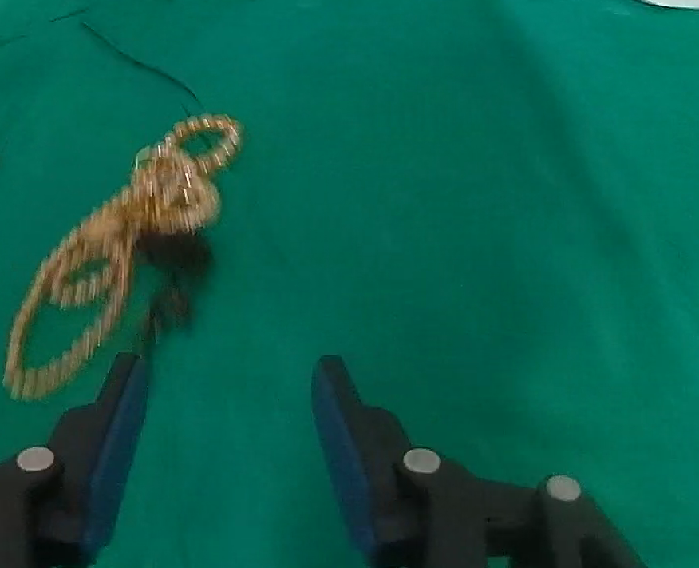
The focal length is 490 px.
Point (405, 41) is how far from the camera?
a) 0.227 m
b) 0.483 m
a)

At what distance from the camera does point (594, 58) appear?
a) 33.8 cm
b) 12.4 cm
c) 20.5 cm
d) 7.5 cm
c)

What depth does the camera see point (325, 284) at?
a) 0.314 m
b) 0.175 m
b)

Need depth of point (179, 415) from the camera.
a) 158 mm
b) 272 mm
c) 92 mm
a)

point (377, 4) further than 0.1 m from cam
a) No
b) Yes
b)

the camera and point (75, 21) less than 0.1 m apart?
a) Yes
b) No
b)

